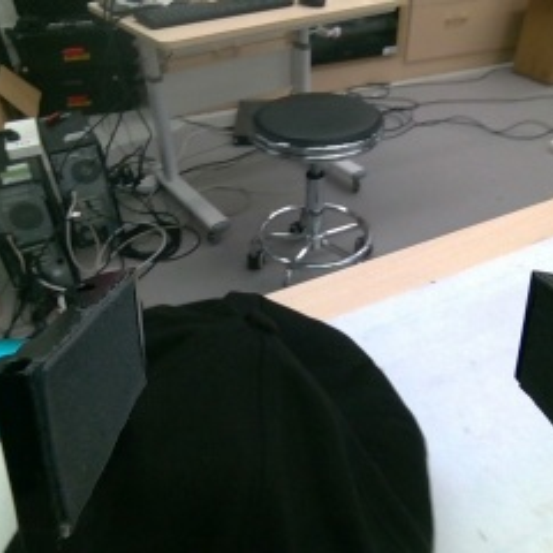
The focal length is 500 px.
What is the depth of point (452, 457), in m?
0.323
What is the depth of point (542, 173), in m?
1.918
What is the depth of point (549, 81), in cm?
269.7
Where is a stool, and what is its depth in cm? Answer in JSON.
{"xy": [314, 127], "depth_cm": 111.9}
